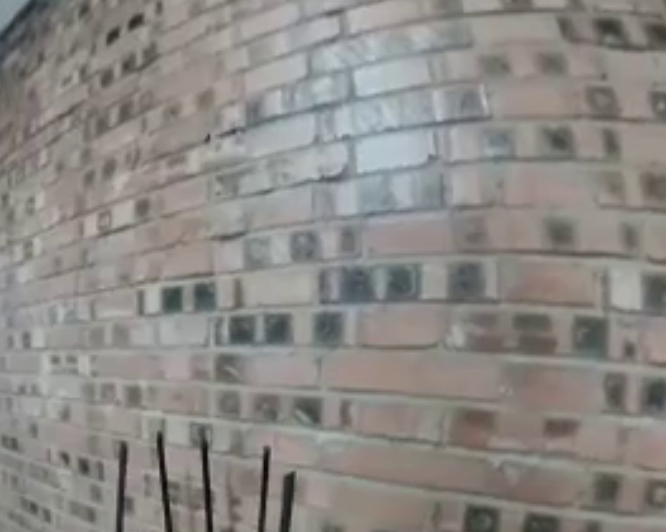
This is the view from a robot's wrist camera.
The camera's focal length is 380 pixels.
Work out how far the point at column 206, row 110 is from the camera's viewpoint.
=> approx. 27.0 in
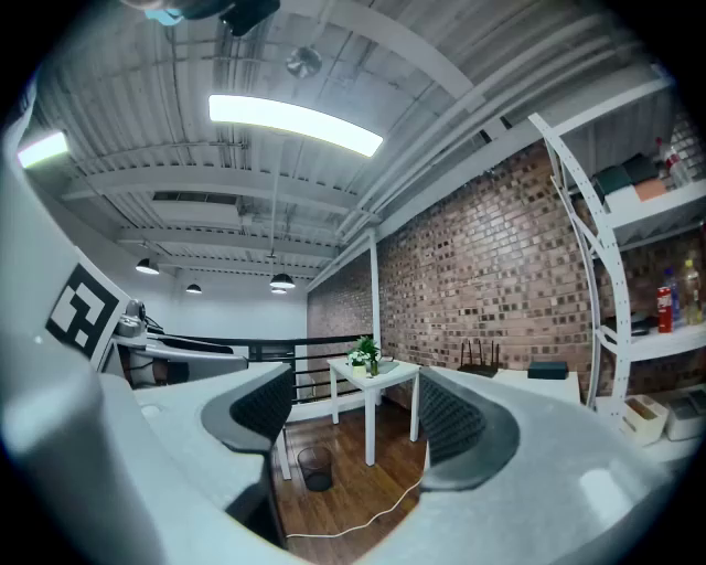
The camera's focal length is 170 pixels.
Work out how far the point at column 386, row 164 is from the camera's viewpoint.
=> approx. 67.8 in
